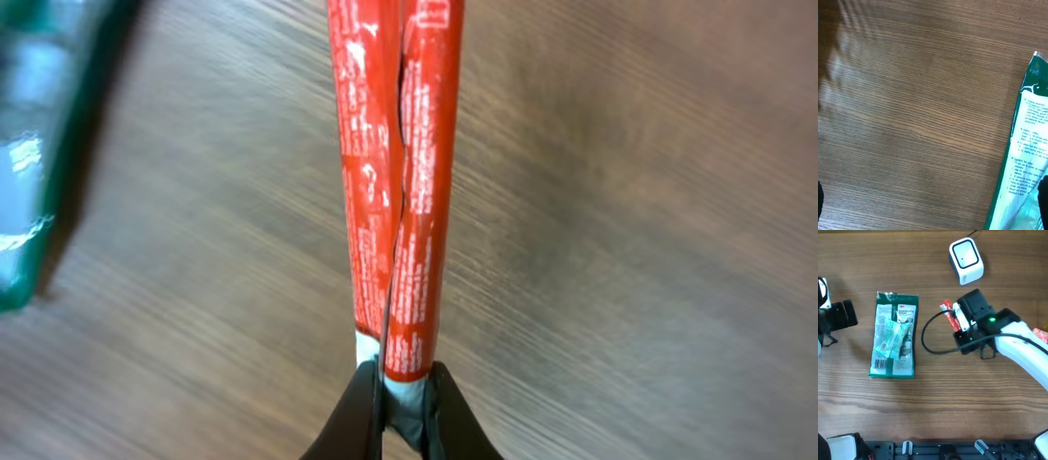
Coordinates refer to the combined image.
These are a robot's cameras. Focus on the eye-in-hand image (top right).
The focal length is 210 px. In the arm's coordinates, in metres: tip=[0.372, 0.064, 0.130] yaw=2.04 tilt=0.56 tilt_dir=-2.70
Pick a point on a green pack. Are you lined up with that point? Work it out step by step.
Green pack: pixel (1046, 128)
Where the gripper would land: (926, 158)
Error right in the picture: about 0.132 m
Error up in the picture: about 0.035 m
Picture right, in the arm's axes = (cos(yaw), sin(yaw)) = (cos(2.04), sin(2.04)) = (-0.452, 0.892)
Picture up, in the arm's axes = (-sin(yaw), cos(yaw)) = (-0.892, -0.452)
Move = error right * picture right + error up * picture up = 0.132 * (-0.452, 0.892) + 0.035 * (-0.892, -0.452) = (-0.091, 0.102) m
Target = tip + move = (0.372, 0.064) + (-0.091, 0.102) = (0.281, 0.166) m
Distance to move = sqrt((-0.091)^2 + 0.102^2) = 0.137 m
Lined up (within 0.02 m)? 0.137 >= 0.02, so no
